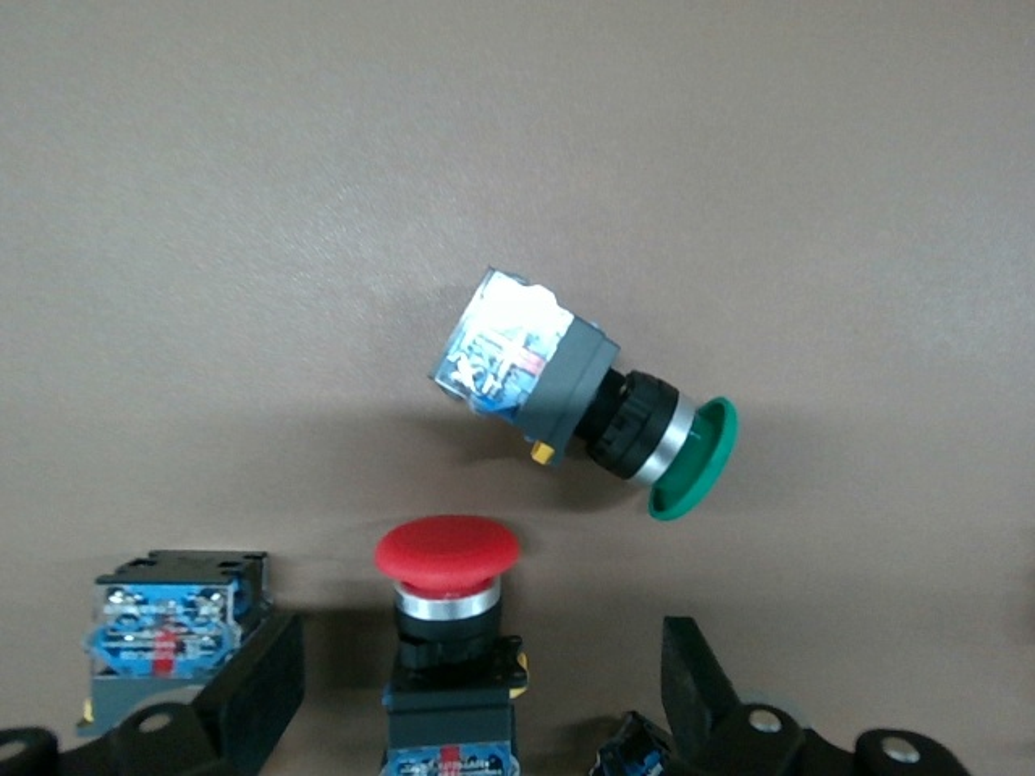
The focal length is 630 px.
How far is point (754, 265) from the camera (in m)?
0.193
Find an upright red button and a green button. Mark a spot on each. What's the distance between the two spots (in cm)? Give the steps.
Upright red button: pixel (448, 558), depth ≈ 16.6 cm
Green button: pixel (566, 388), depth ≈ 16.5 cm
Gap across the image ≈ 5.5 cm
Depth gap = 16.6 - 16.5 = 0.1 cm
Total distance = sqrt(gap across the image^2 + depth gap^2) = sqrt(5.5^2 + 0.1^2) = 5.5 cm
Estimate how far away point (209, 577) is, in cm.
16.3
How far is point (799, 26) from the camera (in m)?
0.190
